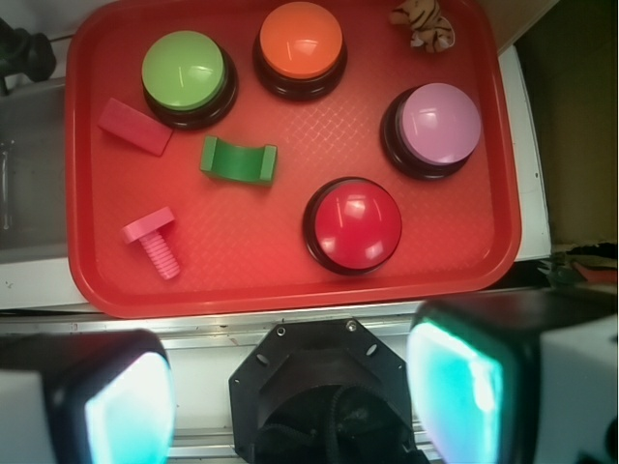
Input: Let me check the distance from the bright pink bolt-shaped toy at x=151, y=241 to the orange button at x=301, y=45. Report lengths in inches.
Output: 7.9 inches
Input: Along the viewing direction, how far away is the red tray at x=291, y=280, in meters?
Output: 0.284 meters
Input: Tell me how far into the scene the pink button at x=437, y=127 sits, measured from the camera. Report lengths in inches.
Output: 10.3 inches
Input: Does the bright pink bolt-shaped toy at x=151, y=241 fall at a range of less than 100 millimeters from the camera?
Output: no
